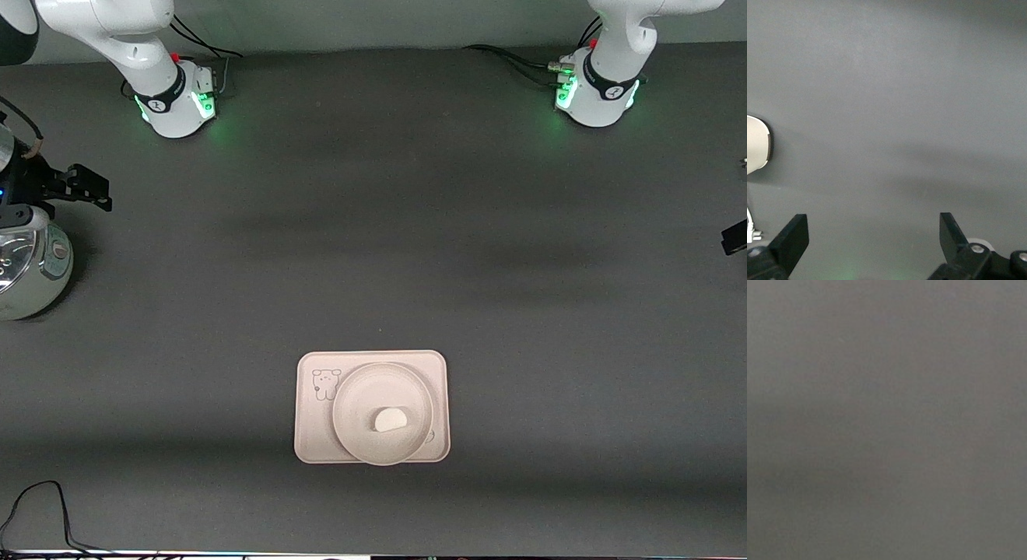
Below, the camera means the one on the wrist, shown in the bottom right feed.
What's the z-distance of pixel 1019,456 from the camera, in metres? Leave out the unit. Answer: 0.546
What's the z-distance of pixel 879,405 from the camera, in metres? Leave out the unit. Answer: 0.544
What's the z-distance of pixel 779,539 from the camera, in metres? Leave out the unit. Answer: 0.606
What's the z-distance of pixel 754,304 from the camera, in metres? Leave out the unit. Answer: 0.525
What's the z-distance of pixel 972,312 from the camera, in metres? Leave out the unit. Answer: 0.504
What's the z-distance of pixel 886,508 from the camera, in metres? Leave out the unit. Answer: 0.580
